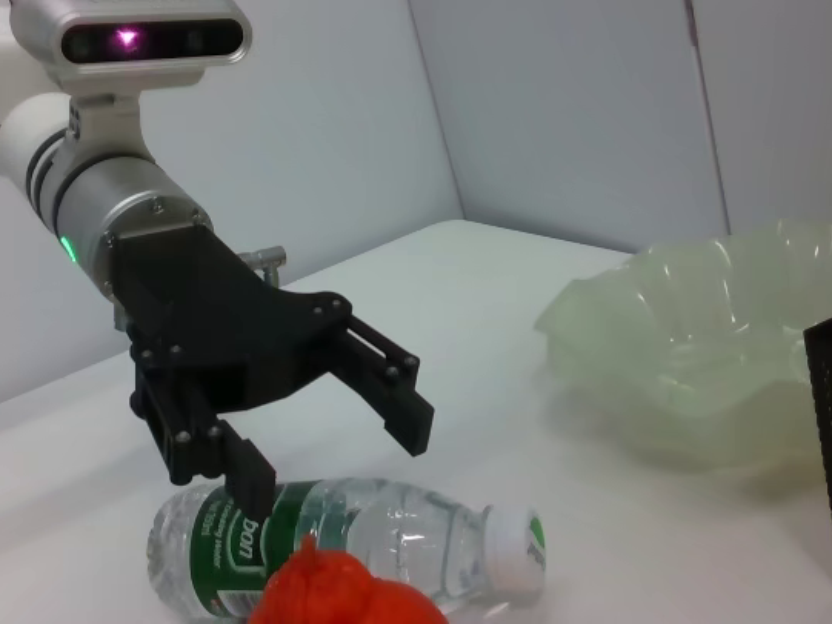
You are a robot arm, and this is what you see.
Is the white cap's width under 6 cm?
yes
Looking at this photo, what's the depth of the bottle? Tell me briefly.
Approximately 39 cm.
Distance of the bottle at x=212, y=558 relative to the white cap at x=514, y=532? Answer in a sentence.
I get 13 cm.
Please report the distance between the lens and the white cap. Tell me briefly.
About 36 cm.
